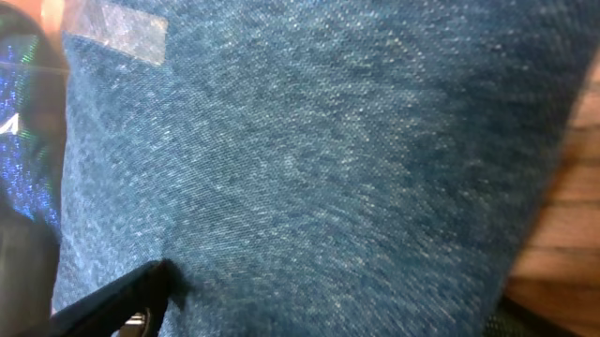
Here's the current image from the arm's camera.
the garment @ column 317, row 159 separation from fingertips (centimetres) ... 4.7
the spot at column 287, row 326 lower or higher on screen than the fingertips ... lower
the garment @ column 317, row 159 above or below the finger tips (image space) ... above
